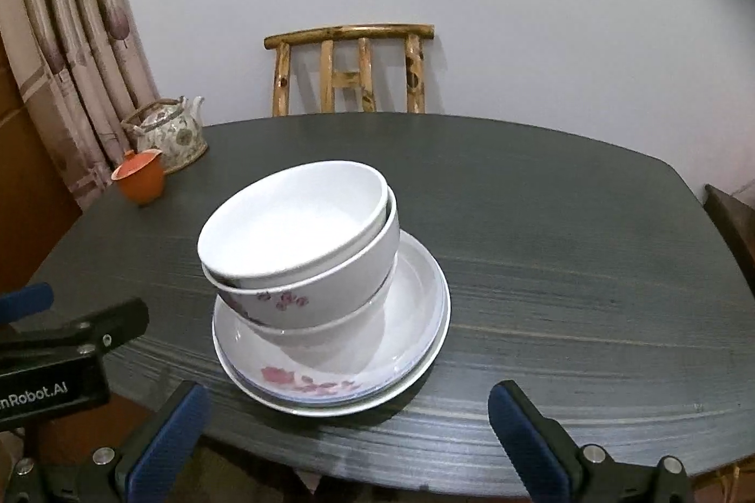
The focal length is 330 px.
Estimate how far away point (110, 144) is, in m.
0.786
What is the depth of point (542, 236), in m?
0.319
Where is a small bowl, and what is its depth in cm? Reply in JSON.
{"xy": [305, 198], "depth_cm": 20.9}
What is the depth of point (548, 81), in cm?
56.1
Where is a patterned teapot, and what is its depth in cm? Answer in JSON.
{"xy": [170, 127], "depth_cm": 47.7}
